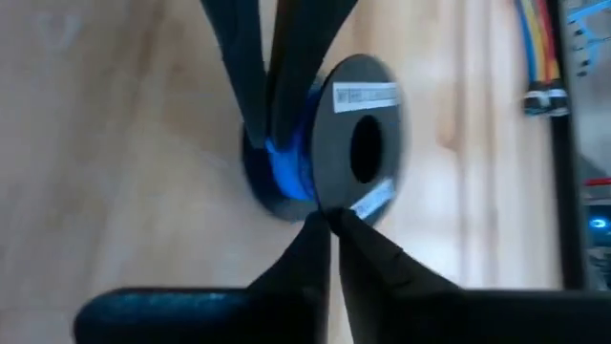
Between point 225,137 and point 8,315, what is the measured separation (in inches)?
3.24

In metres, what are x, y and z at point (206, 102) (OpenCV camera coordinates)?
(-0.039, -0.026, 0.121)

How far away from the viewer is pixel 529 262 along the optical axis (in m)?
0.276

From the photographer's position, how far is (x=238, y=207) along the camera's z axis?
12.3cm

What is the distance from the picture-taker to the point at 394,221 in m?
0.177

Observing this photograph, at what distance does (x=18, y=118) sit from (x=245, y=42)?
0.072 meters

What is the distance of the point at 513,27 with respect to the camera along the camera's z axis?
32.8cm

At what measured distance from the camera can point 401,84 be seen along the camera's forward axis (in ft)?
0.649

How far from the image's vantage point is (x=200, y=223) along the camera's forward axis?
11.4 centimetres

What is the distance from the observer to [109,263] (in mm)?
96

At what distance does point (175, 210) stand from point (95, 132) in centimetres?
3.6

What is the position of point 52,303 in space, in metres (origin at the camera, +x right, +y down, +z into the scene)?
(-0.072, 0.038, 0.086)

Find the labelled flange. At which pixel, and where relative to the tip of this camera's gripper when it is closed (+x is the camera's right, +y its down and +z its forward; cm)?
(331, 204), offset (-0.2, -0.7, -0.9)

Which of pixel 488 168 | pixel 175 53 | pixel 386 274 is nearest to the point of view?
pixel 386 274

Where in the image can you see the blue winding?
(291, 182)

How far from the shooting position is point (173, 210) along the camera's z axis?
0.358 ft

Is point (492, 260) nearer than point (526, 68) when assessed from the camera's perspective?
Yes

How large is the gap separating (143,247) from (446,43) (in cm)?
24.8

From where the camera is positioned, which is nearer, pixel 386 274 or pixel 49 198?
pixel 386 274
